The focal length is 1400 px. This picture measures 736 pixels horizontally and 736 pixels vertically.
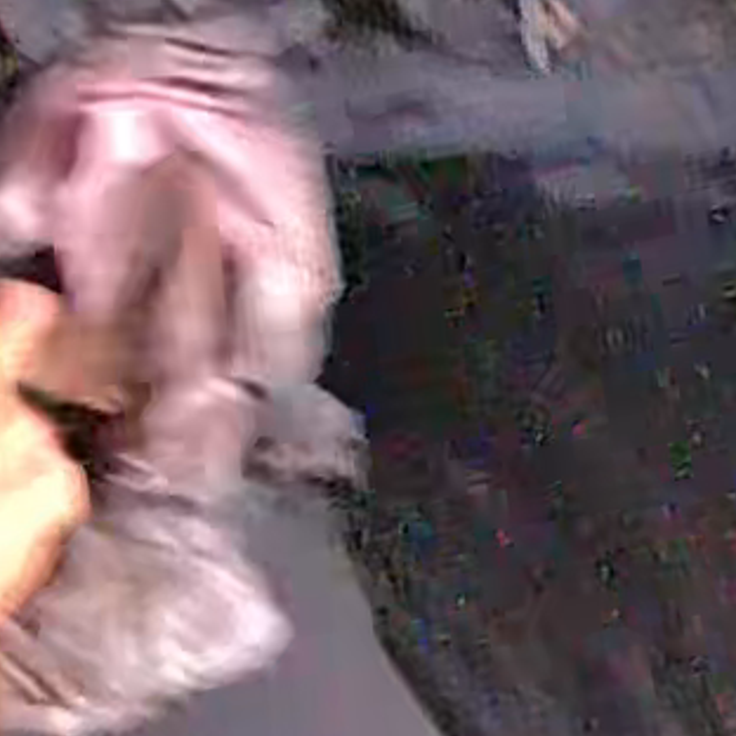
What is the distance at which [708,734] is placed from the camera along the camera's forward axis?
20.13 inches

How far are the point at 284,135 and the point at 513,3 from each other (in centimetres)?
17.2

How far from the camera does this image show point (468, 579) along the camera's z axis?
509 mm

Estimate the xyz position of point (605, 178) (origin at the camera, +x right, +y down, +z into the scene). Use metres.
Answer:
(0.100, -0.080, 0.583)

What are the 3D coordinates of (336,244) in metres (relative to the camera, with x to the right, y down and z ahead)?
(-0.012, -0.047, 0.533)

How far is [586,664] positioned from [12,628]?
0.201m

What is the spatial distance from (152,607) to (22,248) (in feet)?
0.480

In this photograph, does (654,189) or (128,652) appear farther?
(654,189)

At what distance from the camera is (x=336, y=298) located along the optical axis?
0.526m

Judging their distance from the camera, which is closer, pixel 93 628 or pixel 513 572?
pixel 93 628

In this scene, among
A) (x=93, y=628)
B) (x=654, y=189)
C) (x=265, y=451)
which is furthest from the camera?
(x=654, y=189)

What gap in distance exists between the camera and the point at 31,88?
0.494m

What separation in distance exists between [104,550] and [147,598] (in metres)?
0.021

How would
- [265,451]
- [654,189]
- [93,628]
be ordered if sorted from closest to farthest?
[93,628] → [265,451] → [654,189]

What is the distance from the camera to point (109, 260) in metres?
0.513

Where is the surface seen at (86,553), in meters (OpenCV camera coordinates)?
(-0.089, 0.058, 0.457)

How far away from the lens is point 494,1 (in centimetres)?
64.2

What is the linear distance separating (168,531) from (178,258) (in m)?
0.103

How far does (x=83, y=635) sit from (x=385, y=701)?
12.2cm

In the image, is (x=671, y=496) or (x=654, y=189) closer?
(x=671, y=496)

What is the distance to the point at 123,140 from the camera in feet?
1.648

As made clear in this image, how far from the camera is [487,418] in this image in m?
0.519

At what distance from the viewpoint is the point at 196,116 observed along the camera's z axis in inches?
20.03
